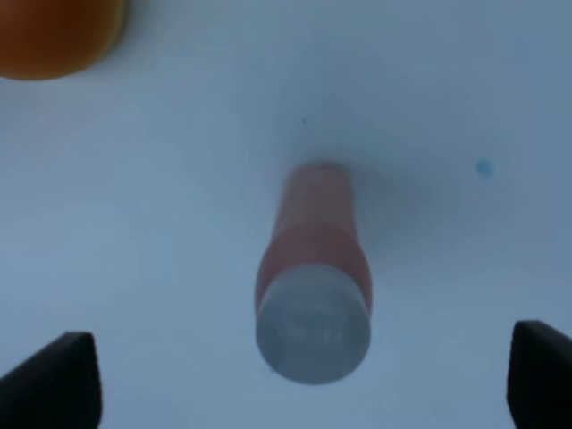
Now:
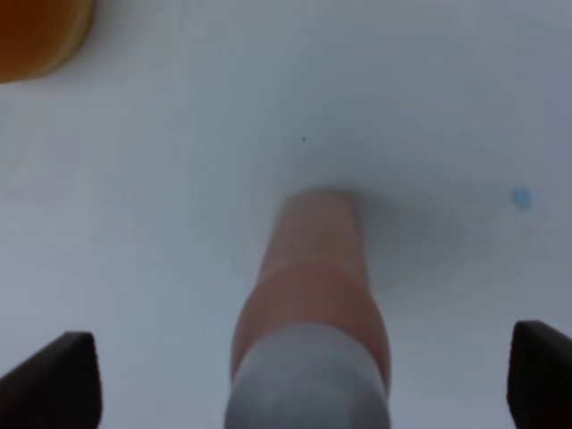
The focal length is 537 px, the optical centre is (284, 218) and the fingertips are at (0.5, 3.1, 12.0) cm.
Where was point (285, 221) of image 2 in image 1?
[290, 190]
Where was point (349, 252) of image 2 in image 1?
[340, 213]
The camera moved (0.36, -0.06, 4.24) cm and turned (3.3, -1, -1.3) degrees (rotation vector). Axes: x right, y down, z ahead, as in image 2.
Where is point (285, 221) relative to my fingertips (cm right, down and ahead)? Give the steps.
In image 1: (290, 190)
Lens distortion: small, but the point shifts too little to triangulate reliably
Depth ≈ 16.3 cm
Right of the camera = (x - centre x) * depth / focal length = (285 - 284) * 16.3 / 537 = 0.0 cm
Down from the camera = (y - centre y) * depth / focal length = (221 - 218) * 16.3 / 537 = 0.1 cm
From the fingertips = (right, down, depth) - fingertips = (0.0, 0.1, 16.3) - (0.5, 3.1, 12.0) = (-0.5, -3.0, 4.3) cm
If I closed now, would that point be between the fingertips? no
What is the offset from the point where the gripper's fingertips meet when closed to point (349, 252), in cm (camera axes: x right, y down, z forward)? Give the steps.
In image 1: (340, 213)
Lens distortion: small
Corrected for the turn = (340, 213) rotated by (-3.3, 1, 1.3) degrees = (349, 245)
Shift in y = 245 - 252 = -7 px, too small to triangulate
Depth ≈ 13.5 cm
Right of the camera = (x - centre x) * depth / focal length = (349 - 284) * 13.5 / 537 = 1.6 cm
Down from the camera = (y - centre y) * depth / focal length = (252 - 218) * 13.5 / 537 = 0.9 cm
From the fingertips = (right, down, depth) - fingertips = (1.6, 0.9, 13.5) - (0.5, 3.1, 12.0) = (1.1, -2.2, 1.5) cm
If I closed now, would that point be between the fingertips? no
